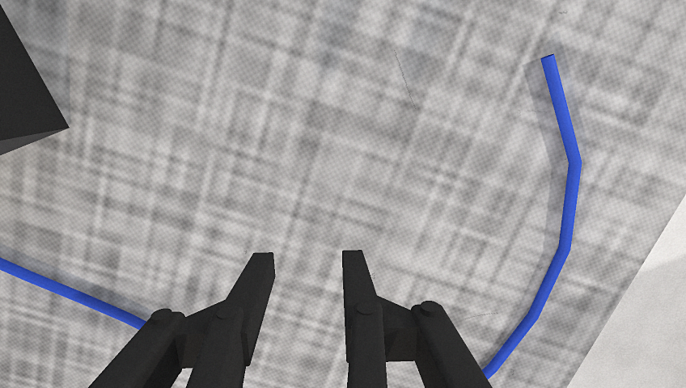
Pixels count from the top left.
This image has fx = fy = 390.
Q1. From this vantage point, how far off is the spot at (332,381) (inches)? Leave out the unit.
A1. 7.3

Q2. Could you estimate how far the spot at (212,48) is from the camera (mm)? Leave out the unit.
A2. 141

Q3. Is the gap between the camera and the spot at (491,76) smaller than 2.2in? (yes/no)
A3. no

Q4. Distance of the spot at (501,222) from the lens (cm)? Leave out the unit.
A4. 15.8

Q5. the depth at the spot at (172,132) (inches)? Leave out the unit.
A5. 5.9

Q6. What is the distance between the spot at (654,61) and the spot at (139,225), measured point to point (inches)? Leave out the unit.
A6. 8.2

